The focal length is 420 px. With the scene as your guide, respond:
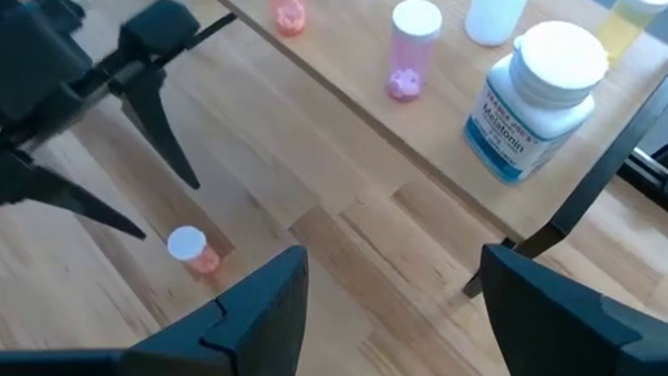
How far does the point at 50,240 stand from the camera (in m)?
0.393

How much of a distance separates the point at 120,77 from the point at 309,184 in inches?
7.56

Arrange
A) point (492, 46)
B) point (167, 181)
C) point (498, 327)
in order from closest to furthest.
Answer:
point (498, 327) → point (492, 46) → point (167, 181)

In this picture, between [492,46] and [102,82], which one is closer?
[102,82]

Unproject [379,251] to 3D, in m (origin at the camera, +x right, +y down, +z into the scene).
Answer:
(0.042, 0.059, 0.386)

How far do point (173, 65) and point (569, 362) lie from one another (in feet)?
1.603

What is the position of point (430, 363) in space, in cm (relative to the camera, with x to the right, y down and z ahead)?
(8.1, 14.7, 34.6)

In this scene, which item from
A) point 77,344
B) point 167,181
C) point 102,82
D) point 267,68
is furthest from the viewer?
point 267,68

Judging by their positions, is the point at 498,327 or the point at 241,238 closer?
the point at 498,327

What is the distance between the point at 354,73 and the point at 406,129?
0.054m

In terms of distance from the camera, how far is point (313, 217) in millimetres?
400

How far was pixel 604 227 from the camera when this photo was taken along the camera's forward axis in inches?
15.23

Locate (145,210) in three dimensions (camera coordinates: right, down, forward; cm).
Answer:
(-17.5, 2.1, 40.4)

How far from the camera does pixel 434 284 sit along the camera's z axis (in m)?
0.373

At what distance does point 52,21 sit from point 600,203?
0.450 metres

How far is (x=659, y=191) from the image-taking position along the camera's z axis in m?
0.386

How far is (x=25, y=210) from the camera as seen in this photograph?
0.406m

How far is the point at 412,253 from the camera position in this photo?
385mm

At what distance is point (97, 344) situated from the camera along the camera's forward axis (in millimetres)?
356

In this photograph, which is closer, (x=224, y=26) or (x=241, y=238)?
(x=241, y=238)

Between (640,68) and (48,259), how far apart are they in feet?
1.637

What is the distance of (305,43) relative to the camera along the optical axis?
29.3cm

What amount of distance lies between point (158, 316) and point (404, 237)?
22.4 cm
